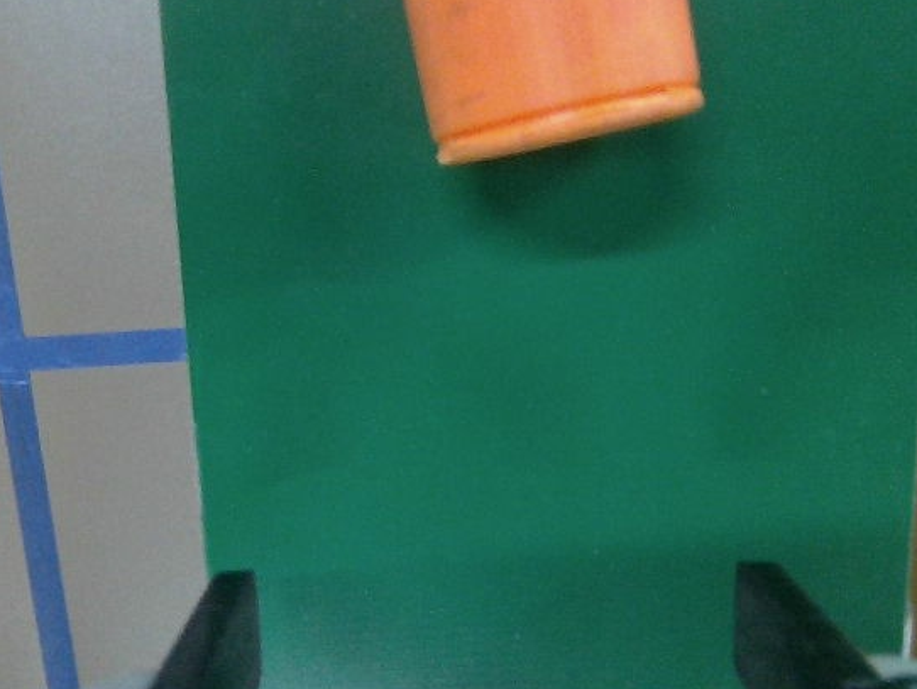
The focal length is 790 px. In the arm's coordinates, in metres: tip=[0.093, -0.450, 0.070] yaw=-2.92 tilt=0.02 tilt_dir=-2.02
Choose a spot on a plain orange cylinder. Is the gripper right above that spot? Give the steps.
Plain orange cylinder: pixel (549, 4)
Spot straight below the gripper: (489, 573)
Offset right in the picture ≈ 0.009 m
Offset up in the picture ≈ 0.107 m
Picture right, in the arm's axes = (cos(yaw), sin(yaw)) = (cos(-2.92), sin(-2.92)) = (-0.976, -0.220)
Picture up, in the arm's axes = (-sin(yaw), cos(yaw)) = (0.220, -0.976)
Move = offset right · picture right + offset up · picture up = 0.009 · (-0.976, -0.220) + 0.107 · (0.220, -0.976) = (0.015, -0.106) m
Goal = tip + move = (0.093, -0.450) + (0.015, -0.106) = (0.108, -0.556) m
Length of the move = √(0.015² + (-0.106)²) = 0.107 m
Lined up (within 0.02 m)? 0.107 ≥ 0.02, so no
